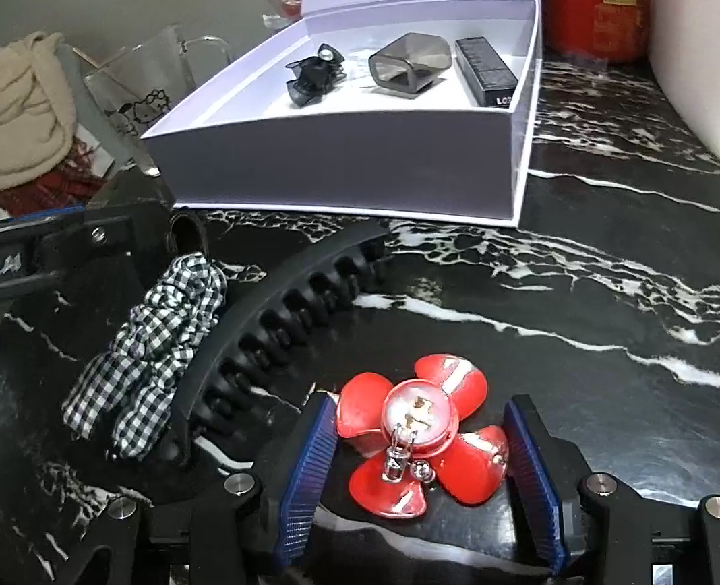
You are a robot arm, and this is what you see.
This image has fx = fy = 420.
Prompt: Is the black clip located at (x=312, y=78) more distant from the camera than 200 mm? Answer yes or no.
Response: yes

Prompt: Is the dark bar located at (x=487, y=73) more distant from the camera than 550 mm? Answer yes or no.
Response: no

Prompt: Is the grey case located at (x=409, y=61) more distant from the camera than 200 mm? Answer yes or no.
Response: yes

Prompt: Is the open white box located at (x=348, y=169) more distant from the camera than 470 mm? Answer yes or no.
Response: no

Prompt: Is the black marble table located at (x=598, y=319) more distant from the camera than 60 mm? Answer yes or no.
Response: yes

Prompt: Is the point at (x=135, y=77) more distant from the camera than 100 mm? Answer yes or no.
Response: yes

